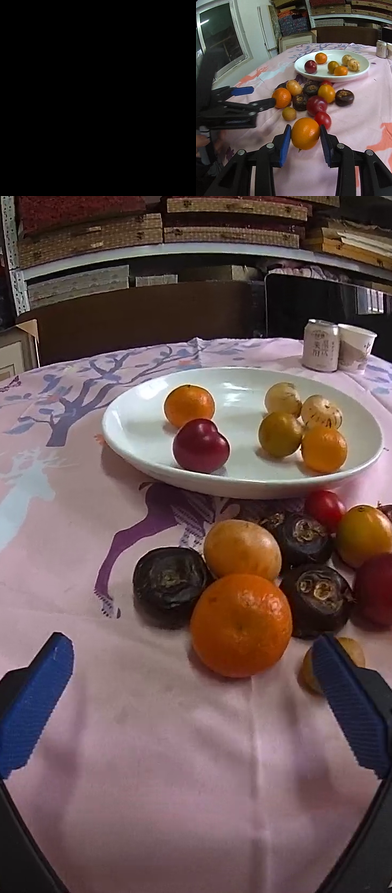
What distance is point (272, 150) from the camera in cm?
7.1

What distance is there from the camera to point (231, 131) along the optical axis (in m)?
0.194

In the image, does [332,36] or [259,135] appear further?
[332,36]

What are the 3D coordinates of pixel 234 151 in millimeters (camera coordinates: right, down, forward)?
(-117, 99, 145)

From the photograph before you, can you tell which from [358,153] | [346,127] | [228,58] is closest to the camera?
[358,153]

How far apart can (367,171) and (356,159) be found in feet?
0.054

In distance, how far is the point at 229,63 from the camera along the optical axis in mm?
1094

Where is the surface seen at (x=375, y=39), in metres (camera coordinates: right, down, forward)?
(0.918, -0.720, 0.712)

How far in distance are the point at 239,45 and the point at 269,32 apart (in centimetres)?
53.5

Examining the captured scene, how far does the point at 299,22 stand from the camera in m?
1.204

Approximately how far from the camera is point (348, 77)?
7.85 inches

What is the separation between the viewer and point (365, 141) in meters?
0.111

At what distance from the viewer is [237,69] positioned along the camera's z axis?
3.712 ft

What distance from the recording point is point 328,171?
0.097m

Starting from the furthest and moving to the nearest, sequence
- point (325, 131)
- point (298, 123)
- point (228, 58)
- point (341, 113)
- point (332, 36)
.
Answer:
point (228, 58)
point (332, 36)
point (341, 113)
point (298, 123)
point (325, 131)

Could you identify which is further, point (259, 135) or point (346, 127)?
point (259, 135)

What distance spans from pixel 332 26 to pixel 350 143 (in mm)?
1352

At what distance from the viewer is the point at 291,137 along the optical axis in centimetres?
11.1

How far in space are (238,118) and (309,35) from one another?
1395mm

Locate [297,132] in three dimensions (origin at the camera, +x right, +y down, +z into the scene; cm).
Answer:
(0.3, 3.9, 10.8)

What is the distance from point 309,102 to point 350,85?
0.128 m

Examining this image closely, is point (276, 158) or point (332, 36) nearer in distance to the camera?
point (276, 158)

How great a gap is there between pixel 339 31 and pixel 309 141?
4.382 ft
